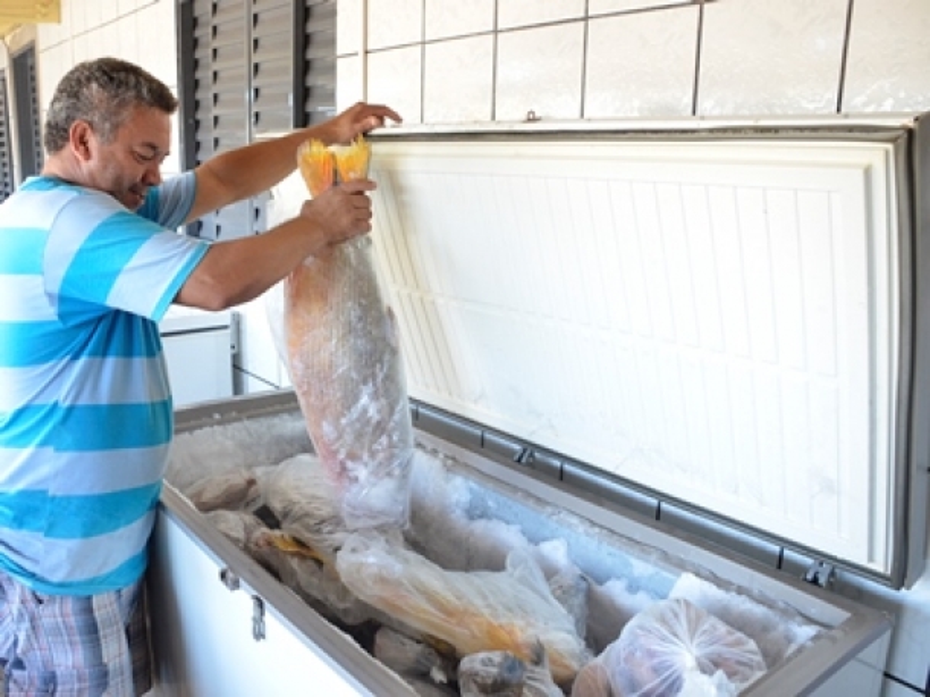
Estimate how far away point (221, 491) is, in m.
1.485
